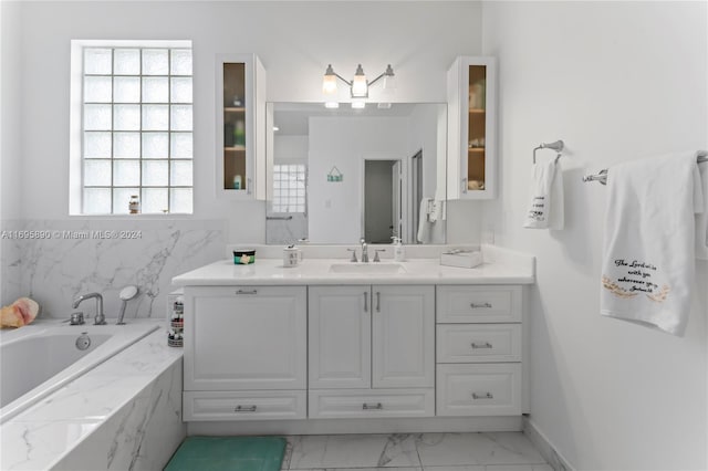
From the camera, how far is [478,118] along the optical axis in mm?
2461

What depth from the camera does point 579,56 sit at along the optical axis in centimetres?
164

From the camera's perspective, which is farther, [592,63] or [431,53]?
[431,53]

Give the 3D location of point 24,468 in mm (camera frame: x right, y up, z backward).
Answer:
(-918, -649, -1120)

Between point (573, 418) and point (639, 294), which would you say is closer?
point (639, 294)

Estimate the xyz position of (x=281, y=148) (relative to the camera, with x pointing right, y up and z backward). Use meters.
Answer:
(-0.48, 0.58, -2.66)

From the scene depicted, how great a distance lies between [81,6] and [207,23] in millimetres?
831

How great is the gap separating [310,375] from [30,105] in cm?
254

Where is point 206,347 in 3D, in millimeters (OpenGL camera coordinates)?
(-730, -555, -1986)

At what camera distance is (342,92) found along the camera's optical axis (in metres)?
2.68

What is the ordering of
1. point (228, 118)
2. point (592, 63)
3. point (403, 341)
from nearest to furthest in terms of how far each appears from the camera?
point (592, 63) → point (403, 341) → point (228, 118)

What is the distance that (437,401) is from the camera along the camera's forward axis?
6.64 feet

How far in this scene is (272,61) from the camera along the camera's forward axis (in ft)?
8.75

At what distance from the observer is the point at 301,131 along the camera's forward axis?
268cm

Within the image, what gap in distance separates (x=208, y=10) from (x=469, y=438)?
3032mm

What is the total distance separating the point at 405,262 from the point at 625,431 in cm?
145

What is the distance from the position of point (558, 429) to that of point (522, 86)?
5.56 ft

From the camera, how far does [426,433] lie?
82.5 inches

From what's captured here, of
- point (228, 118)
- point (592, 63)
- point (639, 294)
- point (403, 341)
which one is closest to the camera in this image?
point (639, 294)

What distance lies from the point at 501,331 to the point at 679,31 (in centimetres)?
140

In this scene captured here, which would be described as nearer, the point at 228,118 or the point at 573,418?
the point at 573,418

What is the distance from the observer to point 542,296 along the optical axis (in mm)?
1942

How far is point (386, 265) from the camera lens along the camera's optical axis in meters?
2.45
